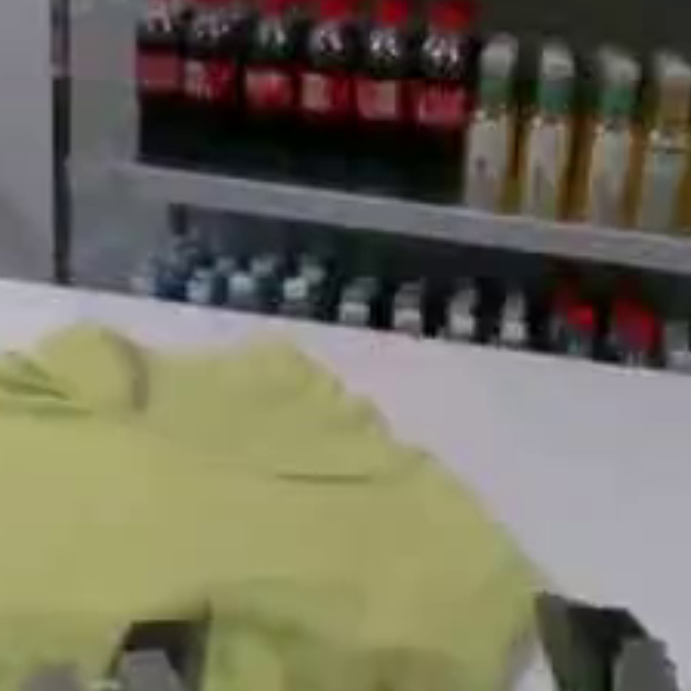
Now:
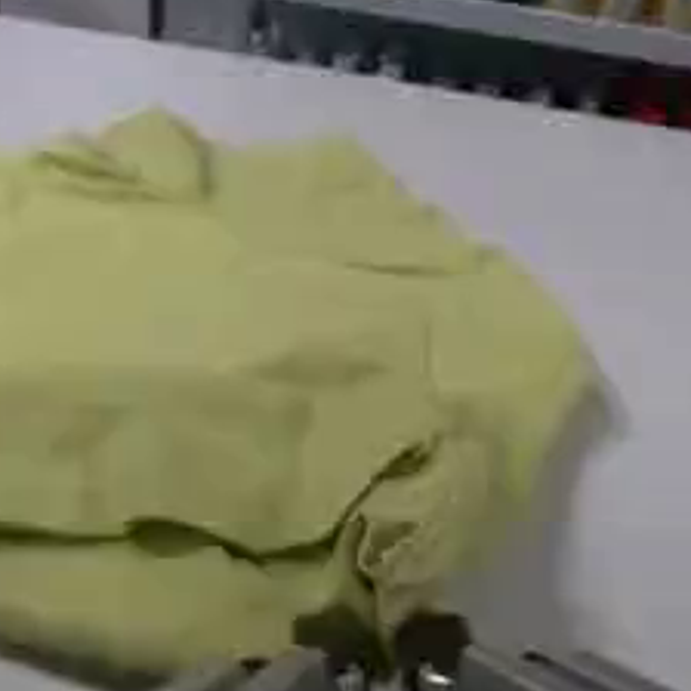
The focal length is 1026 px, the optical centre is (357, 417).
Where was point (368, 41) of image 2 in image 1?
[288, 243]
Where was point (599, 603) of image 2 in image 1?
out of view
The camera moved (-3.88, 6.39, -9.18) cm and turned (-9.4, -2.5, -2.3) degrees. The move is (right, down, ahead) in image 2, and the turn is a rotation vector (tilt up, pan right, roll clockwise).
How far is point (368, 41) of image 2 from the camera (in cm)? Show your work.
In image 1: (288, 243)
Lens distortion: small
With the camera's turn undone = (288, 243) rotated by (9.4, 2.5, 2.3) degrees = (342, 62)
Disparity in x = 342 - 368 = -26 px
Pixels from centre = 342 - 357 = -15 px
Depth = (focal length * move right - pixels from centre * move ahead) / disparity = (1026 * (-3.88) - (-15) * (-9.18)) / (-26) = (-3980.88 - 137.7) / (-26) = -4118.58 / (-26) = 158.4 cm
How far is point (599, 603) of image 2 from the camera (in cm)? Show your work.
In image 1: out of view, so can't triangulate
Depth ~ 27.0 cm
